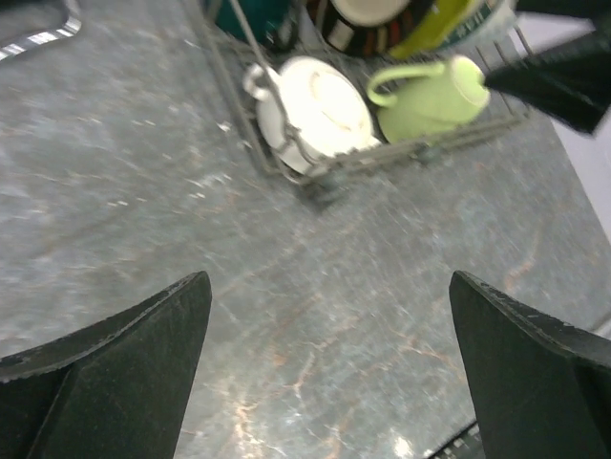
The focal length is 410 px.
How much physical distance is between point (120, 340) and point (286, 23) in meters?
0.385

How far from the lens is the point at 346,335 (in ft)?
1.232

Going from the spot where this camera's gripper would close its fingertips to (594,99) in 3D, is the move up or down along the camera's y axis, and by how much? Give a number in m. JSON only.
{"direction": "up", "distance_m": 0.096}

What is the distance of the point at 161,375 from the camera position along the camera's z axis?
10.9 cm

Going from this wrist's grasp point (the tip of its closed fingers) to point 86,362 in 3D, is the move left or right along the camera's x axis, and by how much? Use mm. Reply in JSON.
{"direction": "left", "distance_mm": 49}

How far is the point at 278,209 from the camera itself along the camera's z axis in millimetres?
388

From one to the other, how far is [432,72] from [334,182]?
0.182m

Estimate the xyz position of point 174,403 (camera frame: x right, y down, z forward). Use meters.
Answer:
(-0.036, 0.048, 0.116)

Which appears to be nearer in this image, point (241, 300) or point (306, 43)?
point (241, 300)

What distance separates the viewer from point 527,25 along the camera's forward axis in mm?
737

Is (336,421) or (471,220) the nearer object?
(336,421)

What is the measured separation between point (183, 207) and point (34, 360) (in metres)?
0.278

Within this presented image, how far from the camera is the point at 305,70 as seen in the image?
0.368 metres

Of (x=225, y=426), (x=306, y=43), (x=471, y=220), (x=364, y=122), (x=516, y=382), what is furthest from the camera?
(x=471, y=220)

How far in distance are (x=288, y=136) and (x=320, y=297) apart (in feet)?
0.479

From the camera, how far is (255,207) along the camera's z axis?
378 mm

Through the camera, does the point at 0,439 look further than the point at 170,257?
No

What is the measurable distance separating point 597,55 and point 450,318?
297 mm

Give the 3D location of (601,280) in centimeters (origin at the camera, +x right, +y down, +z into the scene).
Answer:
(46.2, 8.0, 60.6)

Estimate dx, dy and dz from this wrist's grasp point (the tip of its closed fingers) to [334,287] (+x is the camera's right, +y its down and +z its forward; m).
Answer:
(0.019, 0.035, 0.239)

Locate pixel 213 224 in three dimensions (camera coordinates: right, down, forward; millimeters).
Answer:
(-77, -4, 355)

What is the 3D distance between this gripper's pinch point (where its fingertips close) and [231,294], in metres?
0.208

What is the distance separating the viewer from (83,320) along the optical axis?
0.291 metres

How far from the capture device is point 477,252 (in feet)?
1.623

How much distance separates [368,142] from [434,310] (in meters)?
0.192

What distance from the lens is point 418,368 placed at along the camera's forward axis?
399 millimetres

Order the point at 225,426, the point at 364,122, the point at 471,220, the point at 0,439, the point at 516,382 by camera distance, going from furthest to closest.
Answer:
the point at 471,220
the point at 364,122
the point at 225,426
the point at 516,382
the point at 0,439
